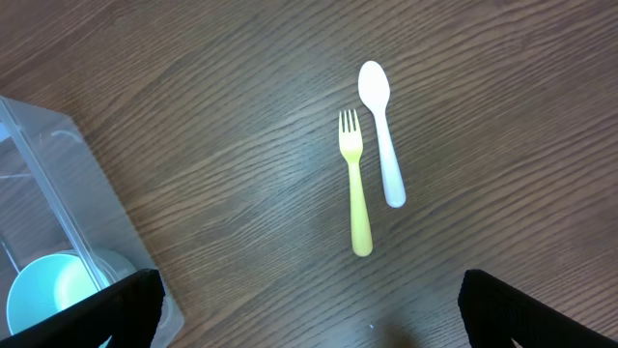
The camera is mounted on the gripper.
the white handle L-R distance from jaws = Right: 4 inches
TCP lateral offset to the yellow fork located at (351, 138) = Right: 2 inches
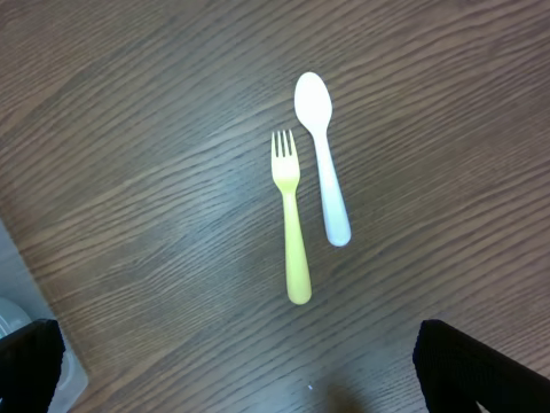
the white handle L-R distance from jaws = Right: 4 inches
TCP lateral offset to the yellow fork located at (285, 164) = Right: 2 inches
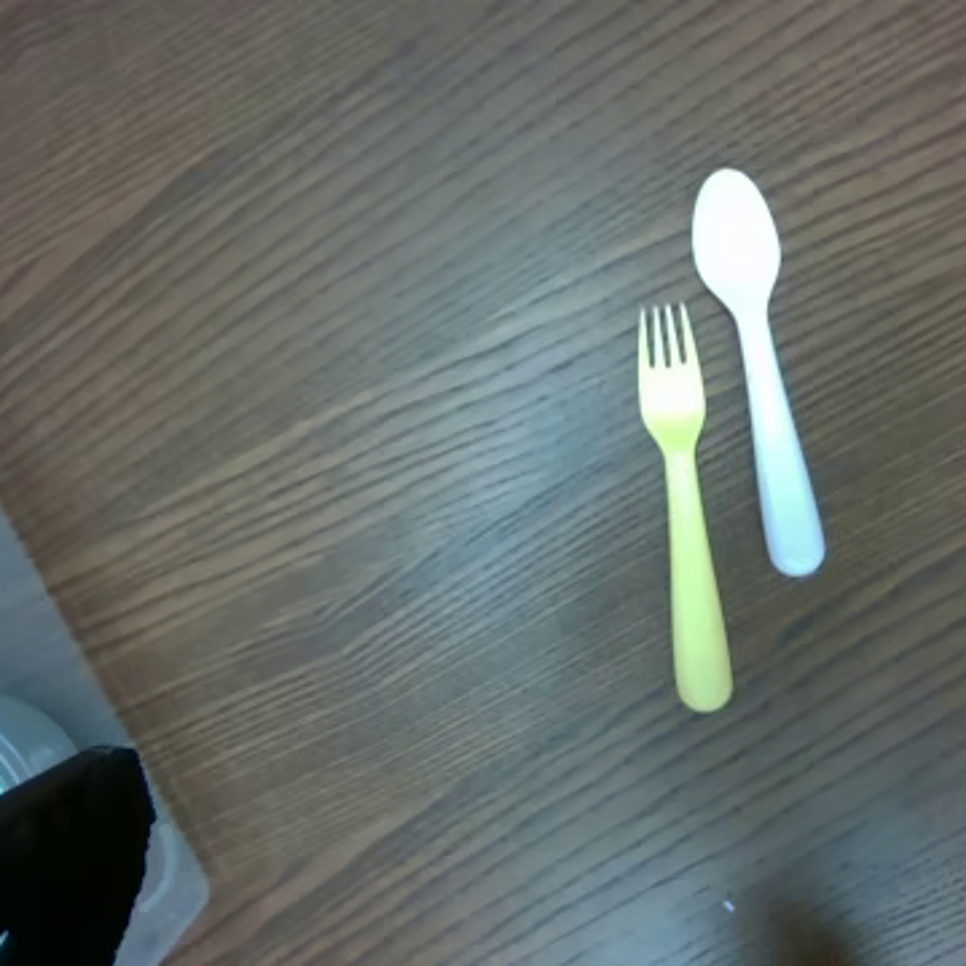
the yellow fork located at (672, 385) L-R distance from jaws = Right: 2 inches
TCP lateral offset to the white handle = Right: 4 inches
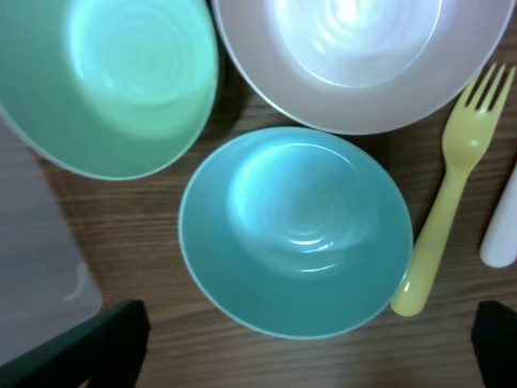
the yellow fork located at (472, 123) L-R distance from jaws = Right: 4 inches
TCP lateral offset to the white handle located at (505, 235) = Right: 5 inches
